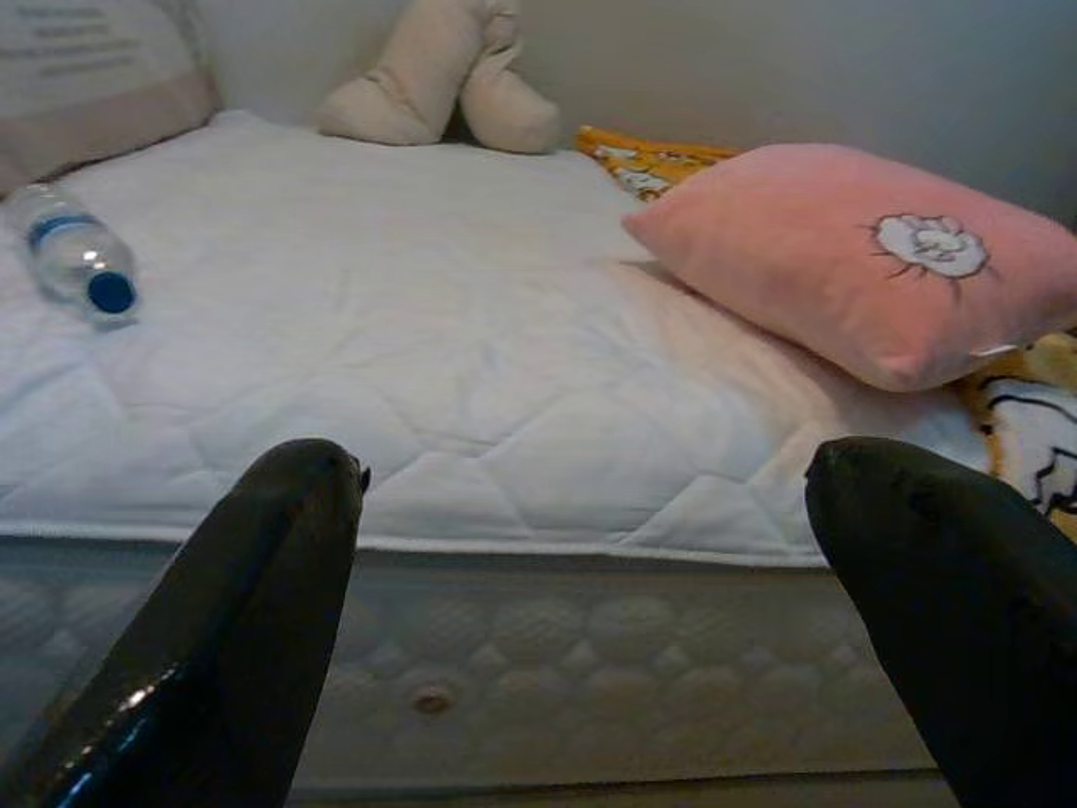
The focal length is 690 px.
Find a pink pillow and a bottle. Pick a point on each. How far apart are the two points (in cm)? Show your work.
Pink pillow: at (906, 276), depth ~ 50.2 cm
Bottle: at (76, 256), depth ~ 49.9 cm
Gap across the image ~ 61.0 cm
Depth gap = 50.2 - 49.9 = 0.3 cm
Straight-line distance = sqrt(gap across the image**2 + depth gap**2) = sqrt(61.0**2 + 0.3**2) = 61.0 cm
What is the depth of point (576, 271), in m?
0.741
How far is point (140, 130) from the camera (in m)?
0.993
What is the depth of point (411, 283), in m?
0.659
